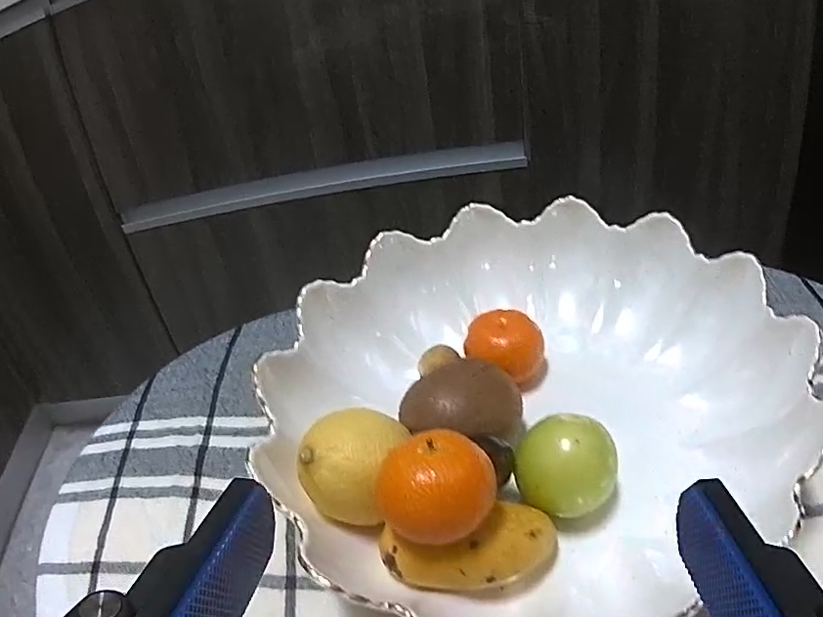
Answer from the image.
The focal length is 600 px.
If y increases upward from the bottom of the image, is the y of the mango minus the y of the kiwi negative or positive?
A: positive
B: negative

B

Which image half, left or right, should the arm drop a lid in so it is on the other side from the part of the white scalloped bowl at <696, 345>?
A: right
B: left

B

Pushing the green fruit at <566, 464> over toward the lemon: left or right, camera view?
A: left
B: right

A

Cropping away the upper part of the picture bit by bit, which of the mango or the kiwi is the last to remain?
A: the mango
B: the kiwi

A

